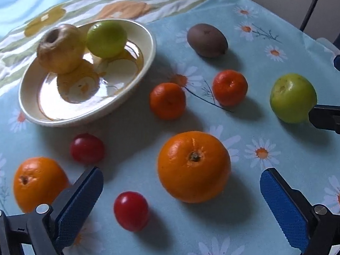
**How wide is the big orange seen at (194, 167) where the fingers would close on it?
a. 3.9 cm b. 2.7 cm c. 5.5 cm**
c

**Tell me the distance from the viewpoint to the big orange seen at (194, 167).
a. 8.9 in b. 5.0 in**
b

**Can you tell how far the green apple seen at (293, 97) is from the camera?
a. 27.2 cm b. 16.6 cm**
b

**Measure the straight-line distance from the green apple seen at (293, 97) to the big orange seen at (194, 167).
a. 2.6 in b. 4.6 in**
b

